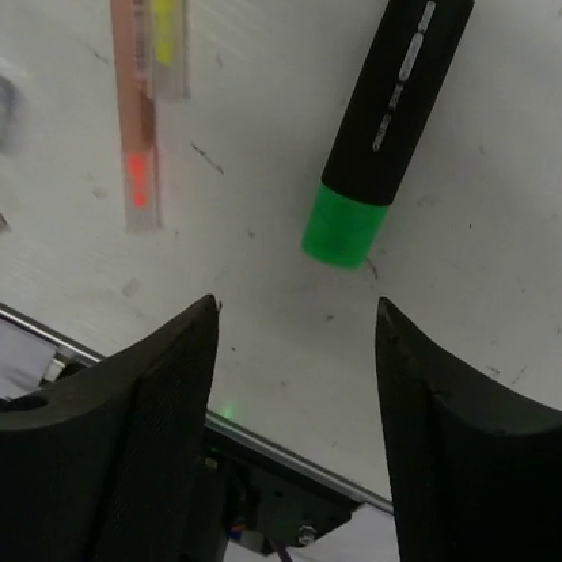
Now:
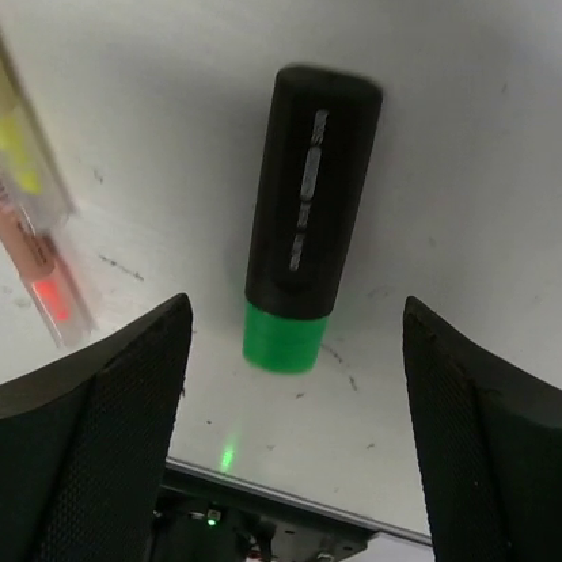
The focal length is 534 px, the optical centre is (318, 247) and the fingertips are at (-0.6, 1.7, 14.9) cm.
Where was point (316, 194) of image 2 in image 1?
[410, 78]
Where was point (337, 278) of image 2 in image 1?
[402, 171]
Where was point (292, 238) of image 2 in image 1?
[381, 118]
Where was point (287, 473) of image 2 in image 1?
[292, 419]
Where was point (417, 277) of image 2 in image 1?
[461, 187]
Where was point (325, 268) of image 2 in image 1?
[399, 154]
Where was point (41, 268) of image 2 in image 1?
[143, 143]
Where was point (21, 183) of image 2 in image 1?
[158, 53]
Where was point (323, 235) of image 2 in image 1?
[404, 123]
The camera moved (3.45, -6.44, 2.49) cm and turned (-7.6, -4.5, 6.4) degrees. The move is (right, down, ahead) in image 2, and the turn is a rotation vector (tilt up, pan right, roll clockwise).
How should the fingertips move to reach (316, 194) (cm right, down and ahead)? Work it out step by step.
In image 1: (410, 78)
Lens distortion: small
With the camera's turn undone = (410, 78) rotated by (7.6, 4.5, -6.4) degrees = (435, -20)
Parallax in y = -20 - 194 = -214 px
Pixels from centre = -20 - 247 = -267 px
Depth = (focal length * move down - pixels from centre * move ahead) / parallax = (534 * (-6.44) - (-267) * 2.49) / (-214) = (-3438.96 - (-664.83)) / (-214) = -2774.13 / (-214) = 13.0 cm
Right of the camera = (x - centre x) * depth / focal length = (316 - 318) * 13.0 / 534 = 0.0 cm
Down from the camera = (y - centre y) * depth / focal length = (194 - 247) * 13.0 / 534 = -1.3 cm
From the fingertips = (right, down, depth) - fingertips = (0.0, -1.3, 13.0) - (-0.6, 1.7, 14.9) = (0.6, -3.0, -1.9) cm
Is that point where the fingertips would close? no
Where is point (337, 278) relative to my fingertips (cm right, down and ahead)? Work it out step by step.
In image 1: (402, 171)
Lens distortion: small
With the camera's turn undone = (402, 171) rotated by (7.6, 4.5, -6.4) degrees = (435, 83)
Parallax in y = 83 - 278 = -195 px
Pixels from centre = 83 - 247 = -164 px
Depth = (focal length * move down - pixels from centre * move ahead) / parallax = (534 * (-6.44) - (-164) * 2.49) / (-195) = (-3438.96 - (-408.36)) / (-195) = -3030.6 / (-195) = 15.5 cm
Right of the camera = (x - centre x) * depth / focal length = (337 - 318) * 15.5 / 534 = 0.6 cm
Down from the camera = (y - centre y) * depth / focal length = (278 - 247) * 15.5 / 534 = 0.9 cm
From the fingertips = (right, down, depth) - fingertips = (0.6, 0.9, 15.5) - (-0.6, 1.7, 14.9) = (1.2, -0.8, 0.6) cm
Is that point where the fingertips would close? maybe
